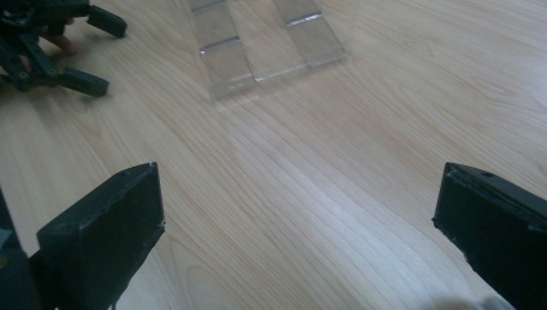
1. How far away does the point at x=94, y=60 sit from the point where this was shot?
Roughly 339 millimetres
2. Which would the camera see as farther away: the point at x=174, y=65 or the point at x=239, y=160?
The point at x=174, y=65
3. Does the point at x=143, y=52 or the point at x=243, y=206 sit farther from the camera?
The point at x=143, y=52
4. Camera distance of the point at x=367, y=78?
Roughly 264 millimetres
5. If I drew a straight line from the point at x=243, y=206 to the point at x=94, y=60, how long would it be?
Roughly 275 millimetres
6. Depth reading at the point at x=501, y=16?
Roughly 278 millimetres
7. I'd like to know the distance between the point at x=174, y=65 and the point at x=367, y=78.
Roughly 205 millimetres
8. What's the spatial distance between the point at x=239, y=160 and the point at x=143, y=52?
Roughly 199 millimetres
